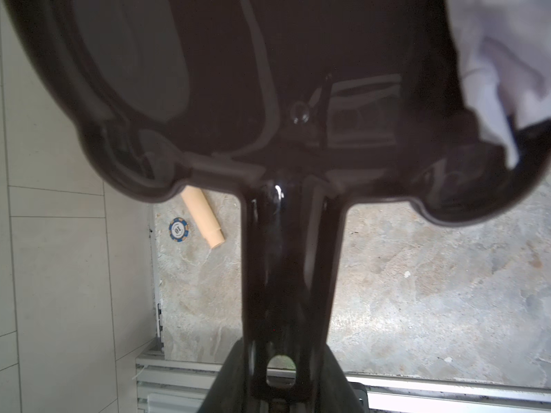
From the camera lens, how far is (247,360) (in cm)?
6.7

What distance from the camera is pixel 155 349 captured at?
1.448 feet

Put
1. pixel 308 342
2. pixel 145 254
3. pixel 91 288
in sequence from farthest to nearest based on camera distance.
pixel 145 254, pixel 91 288, pixel 308 342

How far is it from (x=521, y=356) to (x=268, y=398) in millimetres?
378

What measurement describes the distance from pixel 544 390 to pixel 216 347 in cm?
43.7

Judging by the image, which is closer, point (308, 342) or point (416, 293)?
point (308, 342)

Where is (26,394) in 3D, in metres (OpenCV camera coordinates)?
(-0.320, 0.226, 0.283)

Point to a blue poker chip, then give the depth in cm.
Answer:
[178, 230], 41.2 cm

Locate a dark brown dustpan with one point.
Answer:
(279, 89)

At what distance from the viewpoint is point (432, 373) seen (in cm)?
28.9

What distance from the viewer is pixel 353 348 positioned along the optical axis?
318 millimetres

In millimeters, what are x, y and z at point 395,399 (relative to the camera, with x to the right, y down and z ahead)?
(164, 246, 299)

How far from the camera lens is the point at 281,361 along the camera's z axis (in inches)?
2.64

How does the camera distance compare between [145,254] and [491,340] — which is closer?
[491,340]

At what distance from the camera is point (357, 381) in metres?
0.313

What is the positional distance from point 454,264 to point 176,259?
1.406ft

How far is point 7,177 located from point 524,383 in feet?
2.256

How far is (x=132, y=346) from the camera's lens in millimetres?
423

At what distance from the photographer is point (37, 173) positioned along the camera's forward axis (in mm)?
332
